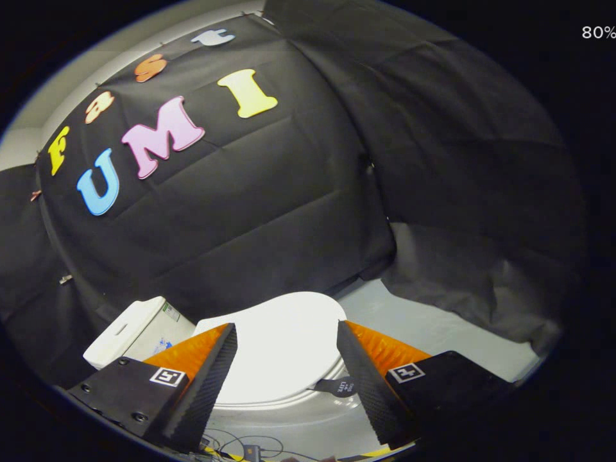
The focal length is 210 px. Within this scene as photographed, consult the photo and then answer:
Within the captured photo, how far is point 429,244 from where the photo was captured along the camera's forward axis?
0.759 meters

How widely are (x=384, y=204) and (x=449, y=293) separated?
520mm

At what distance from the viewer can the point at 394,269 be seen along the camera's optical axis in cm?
92.5

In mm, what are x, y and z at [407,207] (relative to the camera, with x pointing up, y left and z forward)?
(111, -406, 782)

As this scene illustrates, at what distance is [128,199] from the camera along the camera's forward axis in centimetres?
64.2

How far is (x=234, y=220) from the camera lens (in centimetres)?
74.6

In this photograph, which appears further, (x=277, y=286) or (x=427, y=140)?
(x=277, y=286)

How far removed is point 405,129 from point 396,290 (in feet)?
2.442

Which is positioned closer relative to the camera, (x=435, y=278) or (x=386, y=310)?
(x=435, y=278)

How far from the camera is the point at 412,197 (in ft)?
2.404

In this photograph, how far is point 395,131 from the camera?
0.607m

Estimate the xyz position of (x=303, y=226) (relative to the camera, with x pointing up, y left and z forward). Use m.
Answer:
(0.021, 0.015, 0.798)

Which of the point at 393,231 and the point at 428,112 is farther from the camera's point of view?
the point at 393,231

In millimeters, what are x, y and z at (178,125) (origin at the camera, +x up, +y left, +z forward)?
(500, 505, 623)

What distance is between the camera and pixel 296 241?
0.807m

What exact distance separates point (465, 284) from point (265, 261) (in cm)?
79.1

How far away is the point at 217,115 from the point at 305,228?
2.065 ft

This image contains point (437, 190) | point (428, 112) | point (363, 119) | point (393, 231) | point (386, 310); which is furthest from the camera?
point (393, 231)

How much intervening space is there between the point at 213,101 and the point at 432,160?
0.844m

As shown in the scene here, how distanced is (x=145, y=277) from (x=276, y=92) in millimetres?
1080

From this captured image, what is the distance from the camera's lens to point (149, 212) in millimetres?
676

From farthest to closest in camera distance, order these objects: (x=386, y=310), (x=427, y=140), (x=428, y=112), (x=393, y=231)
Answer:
1. (x=393, y=231)
2. (x=386, y=310)
3. (x=427, y=140)
4. (x=428, y=112)

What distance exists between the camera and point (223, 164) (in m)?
0.695
